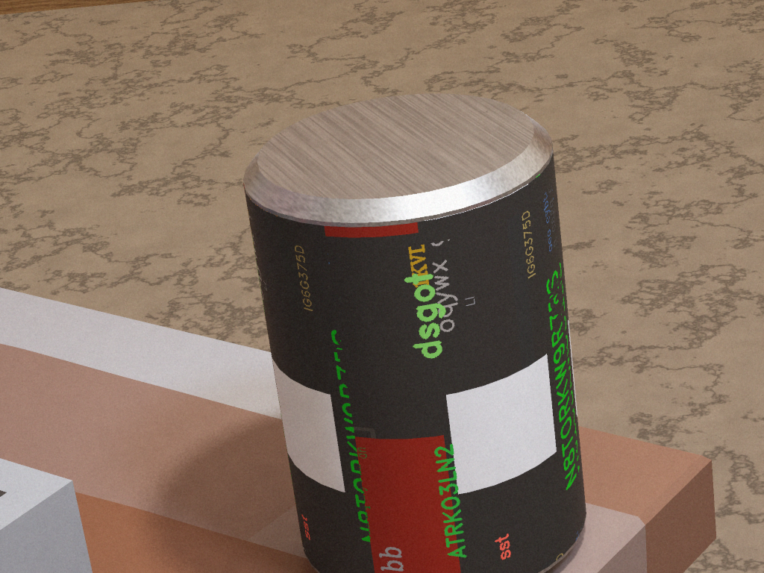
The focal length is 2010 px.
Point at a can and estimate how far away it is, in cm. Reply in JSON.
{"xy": [421, 336], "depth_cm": 45.8}
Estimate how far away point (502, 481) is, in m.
0.479
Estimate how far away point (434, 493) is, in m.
0.476
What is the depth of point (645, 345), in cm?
235.2
